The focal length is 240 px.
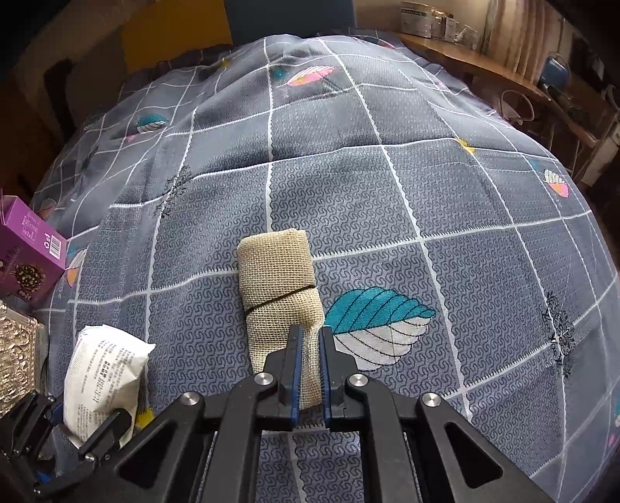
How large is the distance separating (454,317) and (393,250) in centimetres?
6.1

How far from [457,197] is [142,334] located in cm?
27.4

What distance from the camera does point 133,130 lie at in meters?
0.310

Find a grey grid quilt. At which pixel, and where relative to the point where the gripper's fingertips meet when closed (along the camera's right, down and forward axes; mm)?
[387,201], offset (60, -89, 42)

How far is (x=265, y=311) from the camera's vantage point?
0.130m

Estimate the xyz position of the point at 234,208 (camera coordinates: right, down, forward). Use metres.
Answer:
(-0.060, -0.050, 0.182)

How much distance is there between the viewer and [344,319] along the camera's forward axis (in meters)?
0.139

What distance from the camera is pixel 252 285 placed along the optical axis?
0.440ft

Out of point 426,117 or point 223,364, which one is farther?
point 426,117

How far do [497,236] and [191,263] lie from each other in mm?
244

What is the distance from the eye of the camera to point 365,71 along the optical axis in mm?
227

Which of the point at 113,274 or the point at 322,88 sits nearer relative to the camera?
the point at 113,274

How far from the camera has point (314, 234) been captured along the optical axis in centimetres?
16.5

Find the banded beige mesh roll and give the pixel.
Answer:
(279, 279)

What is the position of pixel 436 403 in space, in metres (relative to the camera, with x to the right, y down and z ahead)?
(0.042, 0.044, 0.061)

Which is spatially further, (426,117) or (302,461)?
(426,117)

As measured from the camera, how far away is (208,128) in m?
0.241

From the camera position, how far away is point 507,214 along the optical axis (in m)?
0.156

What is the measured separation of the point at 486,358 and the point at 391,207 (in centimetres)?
12.9
